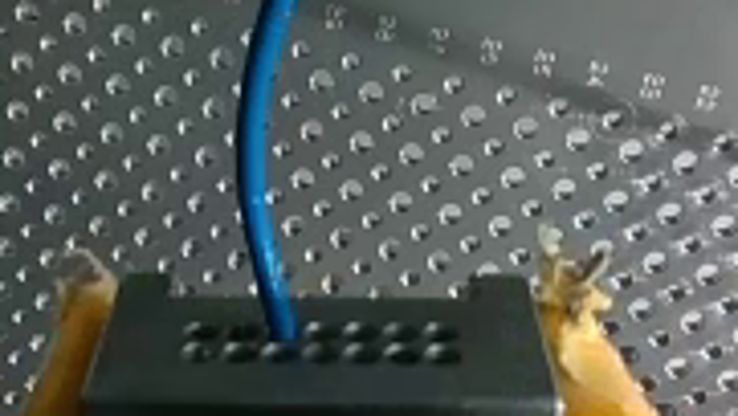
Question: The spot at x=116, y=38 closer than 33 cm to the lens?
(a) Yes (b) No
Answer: b

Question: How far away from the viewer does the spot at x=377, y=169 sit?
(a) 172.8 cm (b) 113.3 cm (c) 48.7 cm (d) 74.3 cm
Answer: c

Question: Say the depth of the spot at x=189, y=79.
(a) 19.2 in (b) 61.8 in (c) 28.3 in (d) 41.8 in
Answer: a

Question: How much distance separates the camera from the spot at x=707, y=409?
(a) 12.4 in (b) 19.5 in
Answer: b

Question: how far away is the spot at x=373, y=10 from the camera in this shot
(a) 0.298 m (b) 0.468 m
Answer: b

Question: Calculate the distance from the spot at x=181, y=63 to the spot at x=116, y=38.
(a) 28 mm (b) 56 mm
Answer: a

